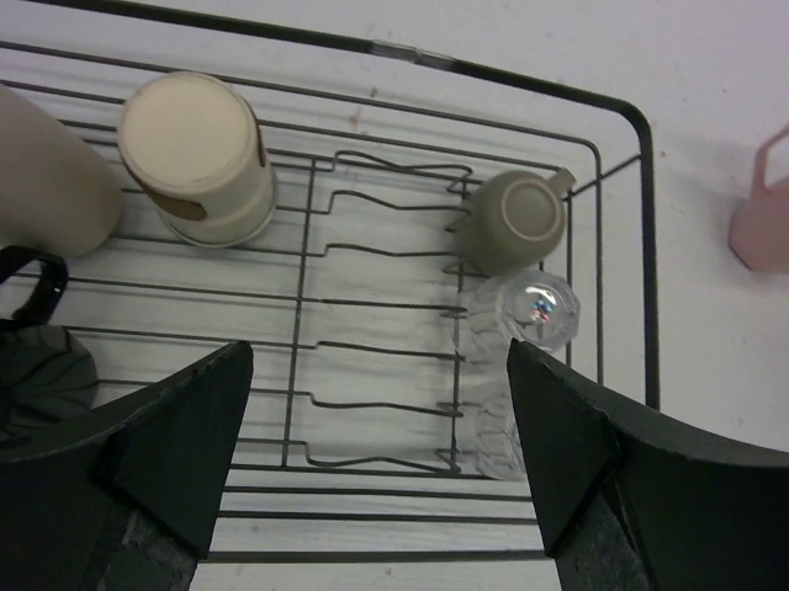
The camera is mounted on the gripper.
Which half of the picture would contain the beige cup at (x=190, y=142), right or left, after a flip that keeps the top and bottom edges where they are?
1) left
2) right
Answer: 2
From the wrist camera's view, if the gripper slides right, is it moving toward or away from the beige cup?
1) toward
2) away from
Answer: 2
